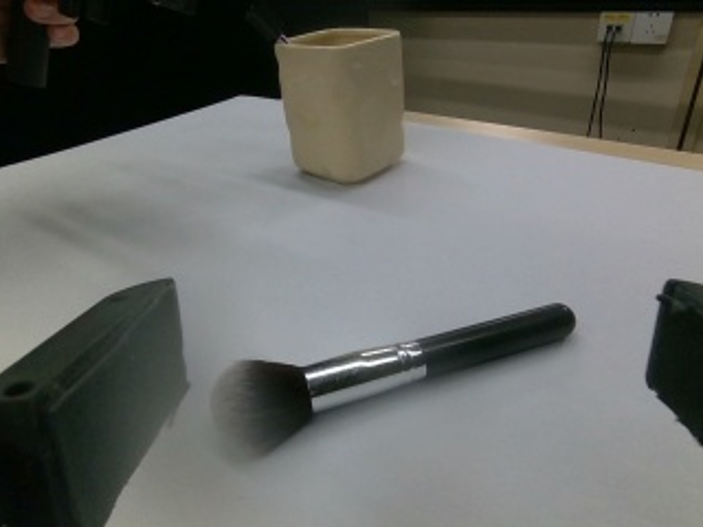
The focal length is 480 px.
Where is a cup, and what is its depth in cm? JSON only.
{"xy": [341, 64], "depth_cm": 34.1}
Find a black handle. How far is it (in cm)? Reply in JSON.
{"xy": [460, 348], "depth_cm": 20.8}
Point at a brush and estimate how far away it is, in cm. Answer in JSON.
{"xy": [269, 394], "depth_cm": 18.2}
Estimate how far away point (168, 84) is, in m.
0.842
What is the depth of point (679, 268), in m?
0.266
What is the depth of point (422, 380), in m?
0.210
